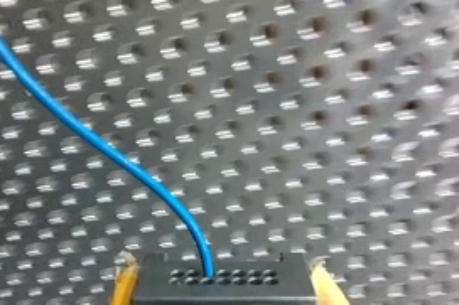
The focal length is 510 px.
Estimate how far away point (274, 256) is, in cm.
27.4
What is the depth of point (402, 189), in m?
0.24
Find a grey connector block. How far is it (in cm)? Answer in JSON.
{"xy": [245, 304], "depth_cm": 11.3}
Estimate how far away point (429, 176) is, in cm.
23.9
